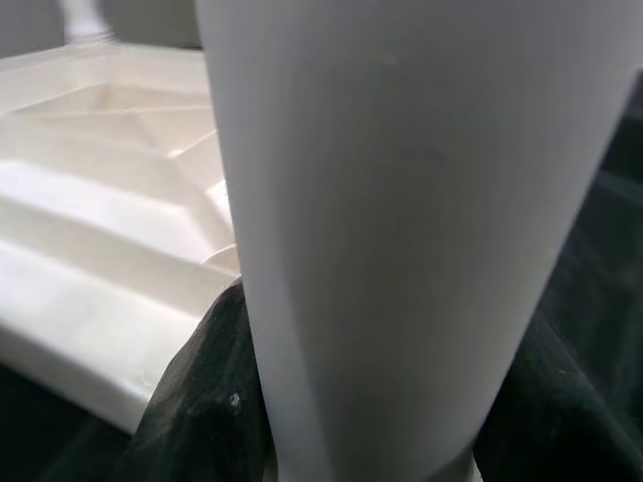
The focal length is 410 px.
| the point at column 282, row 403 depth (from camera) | 6 cm |
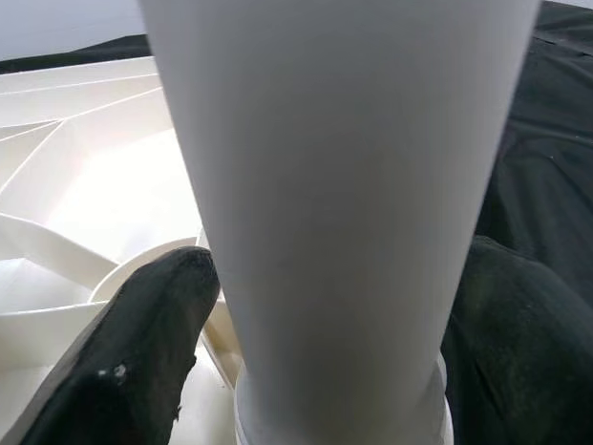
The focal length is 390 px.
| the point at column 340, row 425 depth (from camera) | 7 cm |
